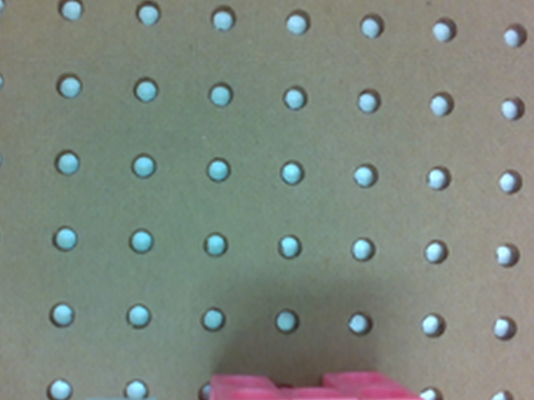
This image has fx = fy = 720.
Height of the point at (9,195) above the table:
0 millimeters
